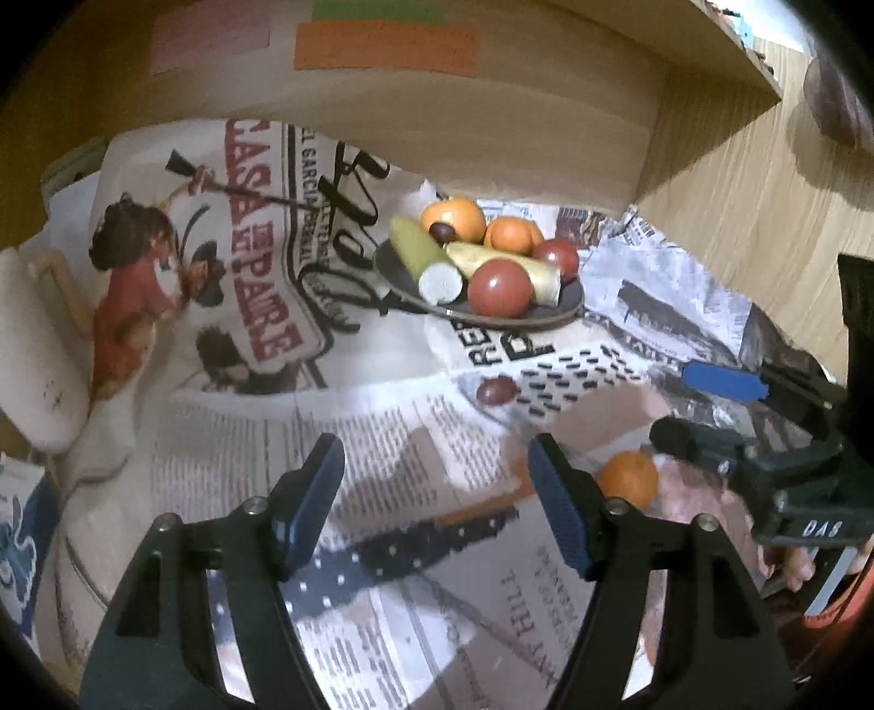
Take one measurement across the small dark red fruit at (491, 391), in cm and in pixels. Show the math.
Real size: about 2.8 cm
Edges: (475, 394), (518, 387)
Apparent size = sqrt((518 - 475)^2 + (394 - 387)^2) = 44 px
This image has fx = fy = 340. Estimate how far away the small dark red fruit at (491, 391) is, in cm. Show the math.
Distance = focal length * real size / apparent size = 340 * 2.8 / 44 = 21.6 cm
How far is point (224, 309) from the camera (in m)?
0.240
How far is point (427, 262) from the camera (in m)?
0.240
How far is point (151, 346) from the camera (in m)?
0.179
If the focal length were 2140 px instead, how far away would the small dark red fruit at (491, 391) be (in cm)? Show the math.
Distance = focal length * real size / apparent size = 2140 * 2.8 / 44 = 136.2 cm
